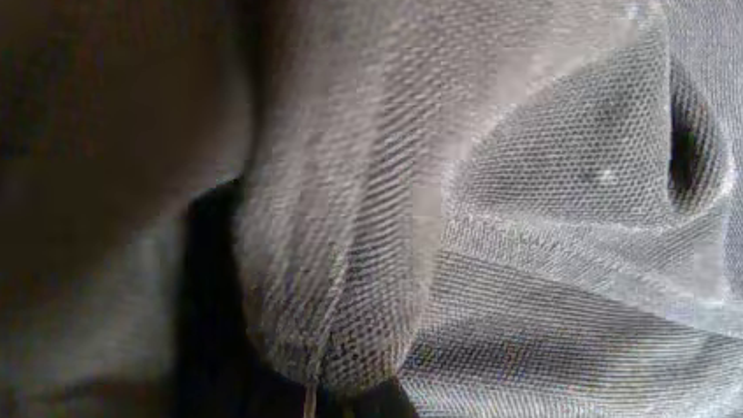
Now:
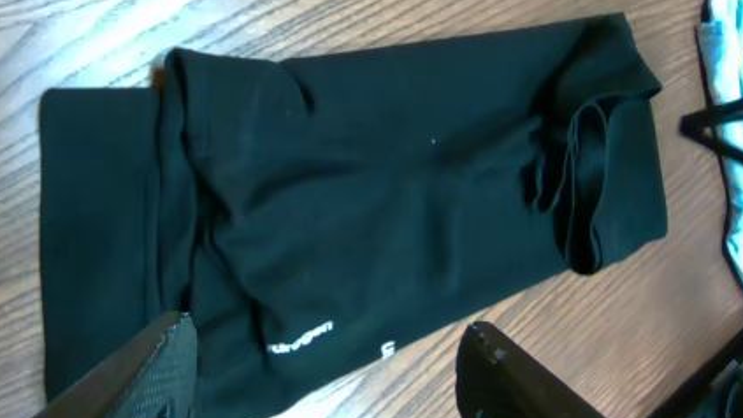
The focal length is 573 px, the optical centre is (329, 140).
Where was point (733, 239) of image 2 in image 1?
out of view
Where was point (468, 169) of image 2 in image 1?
out of view
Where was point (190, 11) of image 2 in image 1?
out of view
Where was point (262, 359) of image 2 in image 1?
out of view
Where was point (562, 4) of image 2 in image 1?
out of view
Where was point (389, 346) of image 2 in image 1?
out of view
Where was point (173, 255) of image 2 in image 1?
out of view
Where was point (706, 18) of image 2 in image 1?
out of view
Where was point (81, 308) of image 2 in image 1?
out of view
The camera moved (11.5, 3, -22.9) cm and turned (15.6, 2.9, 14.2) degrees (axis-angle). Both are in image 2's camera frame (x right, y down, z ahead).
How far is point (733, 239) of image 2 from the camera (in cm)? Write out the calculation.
Match in image 1: out of view, so can't triangulate
Depth by eye ≈ 59.0 cm
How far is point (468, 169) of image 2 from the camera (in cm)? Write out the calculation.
Match in image 1: out of view, so can't triangulate
Depth by eye ≈ 40.6 cm
